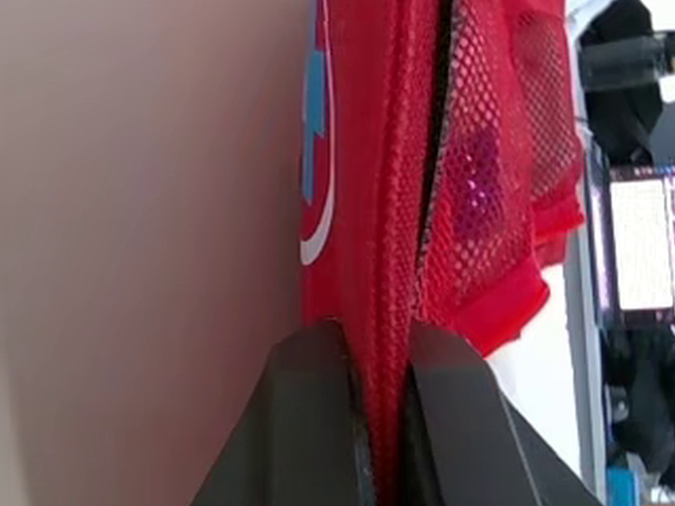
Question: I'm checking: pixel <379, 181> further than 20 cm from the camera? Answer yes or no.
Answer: no

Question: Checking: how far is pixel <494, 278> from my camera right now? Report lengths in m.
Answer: 0.208 m

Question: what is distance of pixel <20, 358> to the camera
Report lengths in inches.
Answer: 4.3 in

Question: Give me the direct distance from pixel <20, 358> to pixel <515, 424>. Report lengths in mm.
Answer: 68 mm

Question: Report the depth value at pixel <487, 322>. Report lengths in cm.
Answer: 21.0 cm

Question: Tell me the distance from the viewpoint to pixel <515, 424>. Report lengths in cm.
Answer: 7.1 cm

